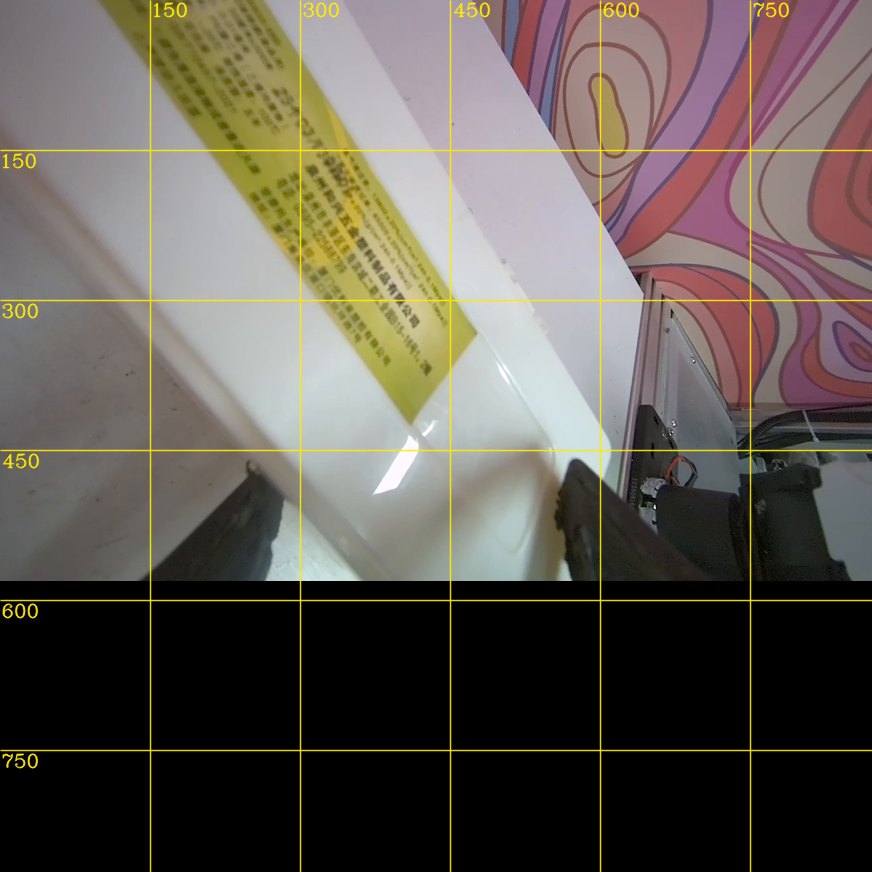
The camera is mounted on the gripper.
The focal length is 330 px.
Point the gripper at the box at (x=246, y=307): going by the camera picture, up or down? Up
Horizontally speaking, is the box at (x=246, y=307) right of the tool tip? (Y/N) N
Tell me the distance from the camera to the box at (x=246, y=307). Roughly 6.3 centimetres
